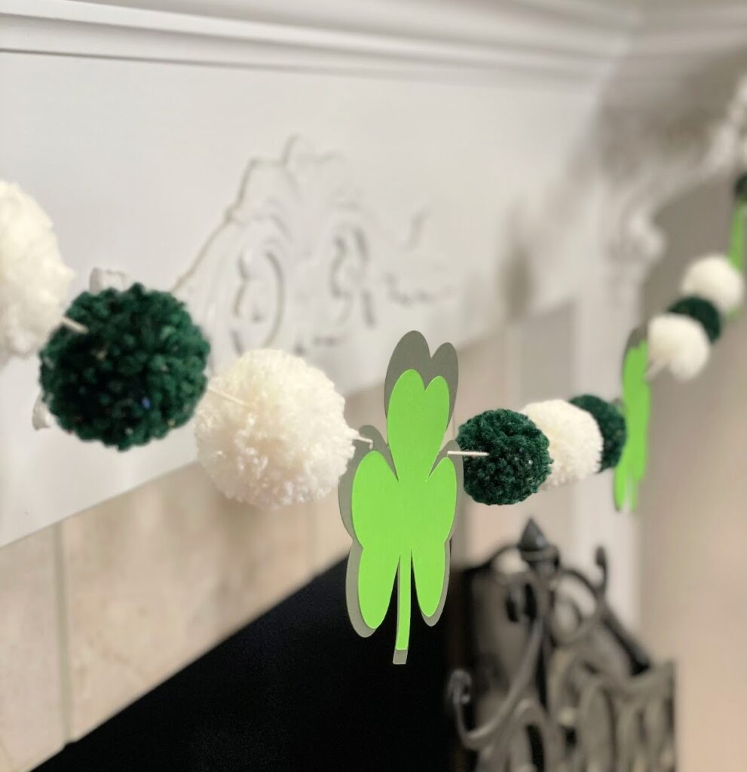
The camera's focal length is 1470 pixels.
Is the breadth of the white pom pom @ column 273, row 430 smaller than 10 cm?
Yes
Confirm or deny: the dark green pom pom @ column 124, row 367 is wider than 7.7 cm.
No
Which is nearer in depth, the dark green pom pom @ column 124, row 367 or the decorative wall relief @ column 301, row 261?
dark green pom pom
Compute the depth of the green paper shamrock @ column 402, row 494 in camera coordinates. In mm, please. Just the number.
571
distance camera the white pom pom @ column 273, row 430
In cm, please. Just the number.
53.7
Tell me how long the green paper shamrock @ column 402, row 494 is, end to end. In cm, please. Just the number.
12.5
